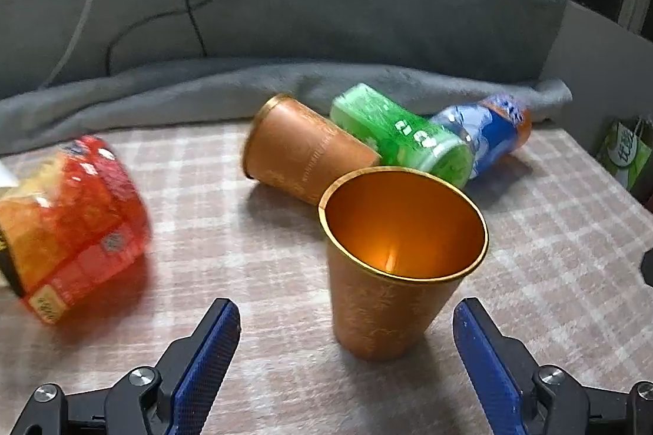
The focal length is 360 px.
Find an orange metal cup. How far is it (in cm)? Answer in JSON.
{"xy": [293, 150], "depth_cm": 23.5}
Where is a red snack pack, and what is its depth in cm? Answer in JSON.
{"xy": [74, 224], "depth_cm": 14.5}
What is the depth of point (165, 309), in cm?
18.8
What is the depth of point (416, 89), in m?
0.38
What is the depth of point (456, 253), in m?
0.17
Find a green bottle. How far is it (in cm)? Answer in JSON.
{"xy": [404, 139], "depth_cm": 25.7}
